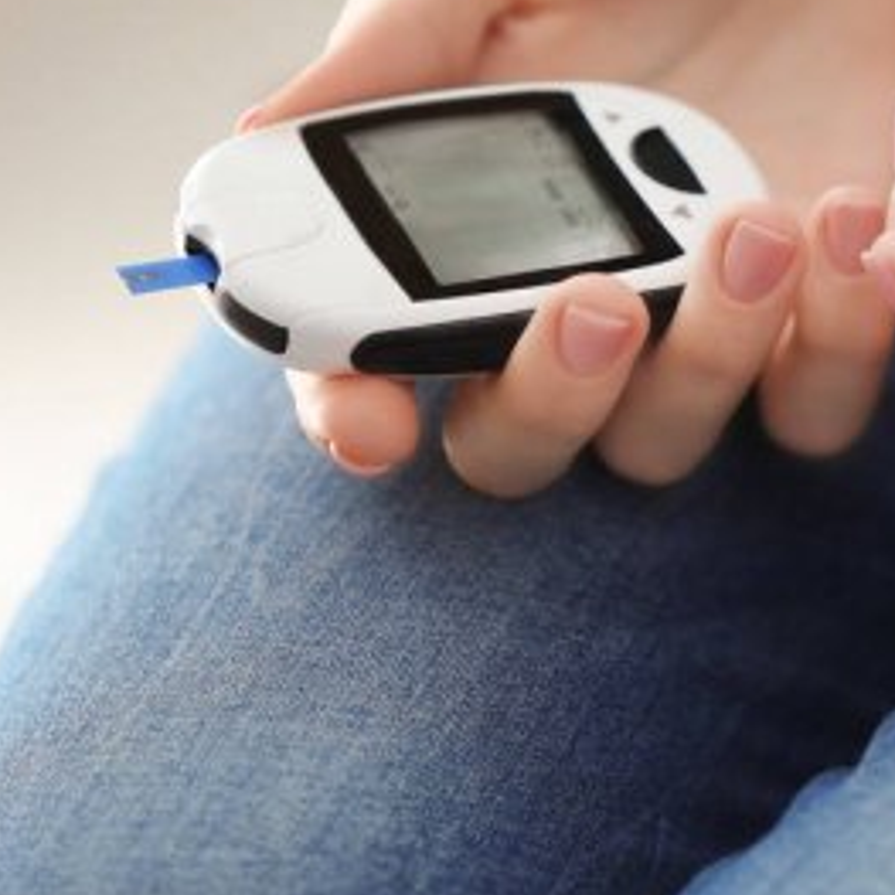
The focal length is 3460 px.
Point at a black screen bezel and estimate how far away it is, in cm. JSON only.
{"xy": [403, 243], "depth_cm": 54.5}
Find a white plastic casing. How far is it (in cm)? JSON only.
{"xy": [348, 273], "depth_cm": 53.3}
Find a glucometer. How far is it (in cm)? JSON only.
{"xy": [447, 222], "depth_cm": 55.5}
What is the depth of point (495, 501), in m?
0.55
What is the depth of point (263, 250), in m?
0.53
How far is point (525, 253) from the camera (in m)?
0.56
